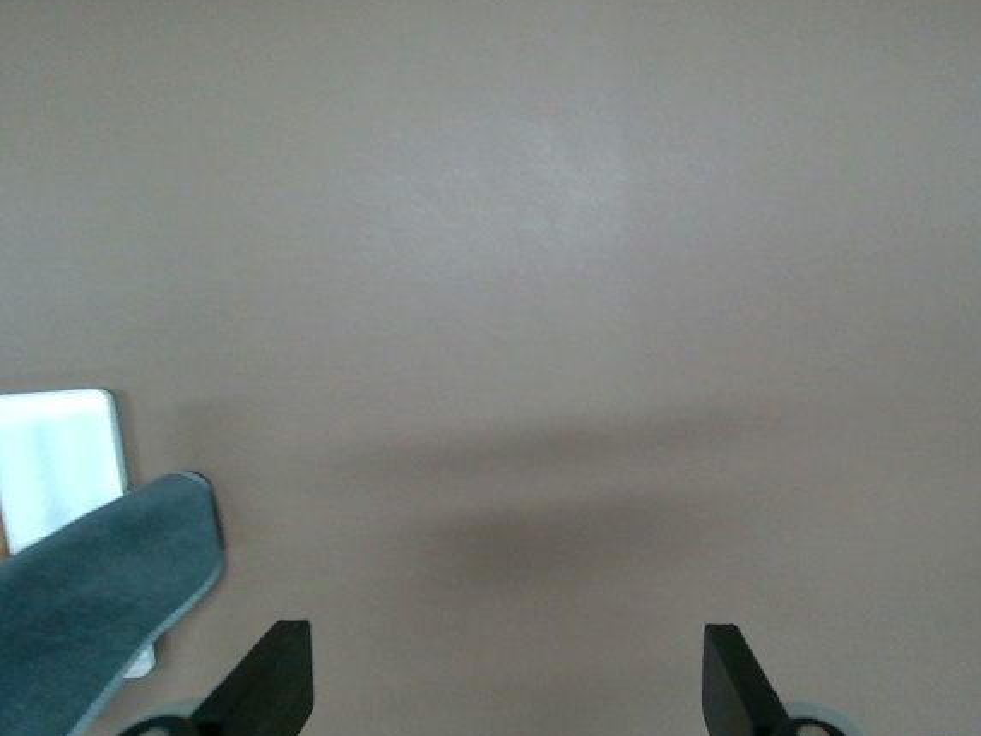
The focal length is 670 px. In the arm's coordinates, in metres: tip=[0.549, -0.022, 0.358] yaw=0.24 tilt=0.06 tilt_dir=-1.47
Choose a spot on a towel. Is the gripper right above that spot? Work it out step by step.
Towel: pixel (95, 606)
Going straight down, the gripper lands at: (544, 393)
Gap right in the picture: about -0.307 m
Gap up in the picture: about -0.126 m
Picture right, in the arm's axes = (cos(yaw), sin(yaw)) = (cos(0.24), sin(0.24)) = (0.971, 0.238)
Picture up, in the arm's axes = (-sin(yaw), cos(yaw)) = (-0.238, 0.971)
Move = gap right * picture right + gap up * picture up = -0.307 * (0.971, 0.238) + (-0.126) * (-0.238, 0.971) = (-0.268, -0.195) m
New position = tip + move = (0.549, -0.022) + (-0.268, -0.195) = (0.281, -0.217) m
Length of the move = sqrt((-0.268)^2 + (-0.195)^2) = 0.331 m
Lined up (within 0.02 m)? 0.331 >= 0.02, so no
